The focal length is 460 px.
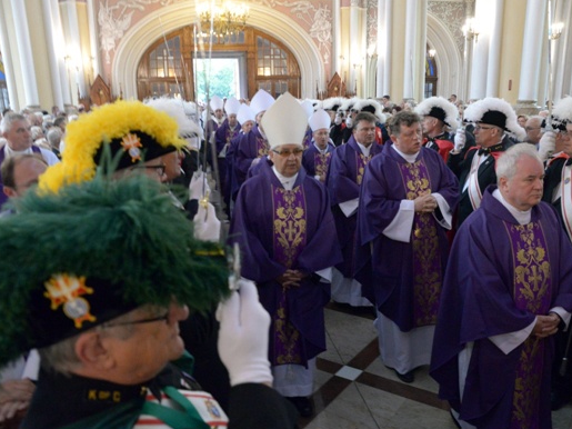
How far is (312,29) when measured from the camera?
2107cm

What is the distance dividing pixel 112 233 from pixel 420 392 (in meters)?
3.26

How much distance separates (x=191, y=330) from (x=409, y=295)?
2.60 meters

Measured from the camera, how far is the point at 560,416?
10.5 ft

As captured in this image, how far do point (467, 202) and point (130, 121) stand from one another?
3144 mm

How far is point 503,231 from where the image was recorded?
2.56 meters

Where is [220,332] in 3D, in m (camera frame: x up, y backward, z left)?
(-0.30, -1.17, 0.16)

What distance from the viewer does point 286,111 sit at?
360 centimetres

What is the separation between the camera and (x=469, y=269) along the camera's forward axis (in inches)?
101

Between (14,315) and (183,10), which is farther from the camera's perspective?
(183,10)

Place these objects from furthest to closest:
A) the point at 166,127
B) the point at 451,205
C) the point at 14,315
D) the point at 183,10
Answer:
the point at 183,10 > the point at 451,205 > the point at 166,127 > the point at 14,315

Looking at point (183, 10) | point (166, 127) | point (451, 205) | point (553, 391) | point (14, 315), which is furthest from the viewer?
point (183, 10)

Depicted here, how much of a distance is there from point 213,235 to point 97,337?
110 centimetres

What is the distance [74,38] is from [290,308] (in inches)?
733

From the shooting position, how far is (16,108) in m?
13.3

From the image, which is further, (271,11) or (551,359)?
(271,11)

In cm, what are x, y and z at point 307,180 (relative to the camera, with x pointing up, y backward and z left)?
(26, -352, -16)

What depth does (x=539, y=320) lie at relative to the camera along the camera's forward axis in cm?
246

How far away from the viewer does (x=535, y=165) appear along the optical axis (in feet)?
8.11

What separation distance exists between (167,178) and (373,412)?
2.23 m

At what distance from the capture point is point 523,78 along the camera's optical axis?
783 centimetres

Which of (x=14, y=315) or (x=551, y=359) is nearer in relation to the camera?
(x=14, y=315)

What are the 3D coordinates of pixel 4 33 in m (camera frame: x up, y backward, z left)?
(4.88, -13.05, 7.59)
